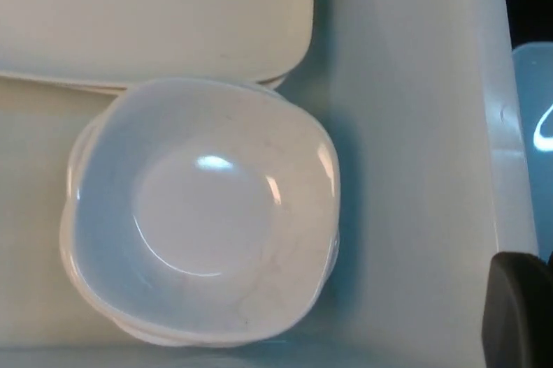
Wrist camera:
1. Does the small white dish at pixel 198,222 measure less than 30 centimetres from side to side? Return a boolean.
True
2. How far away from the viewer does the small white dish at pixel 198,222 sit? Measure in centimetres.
31.6
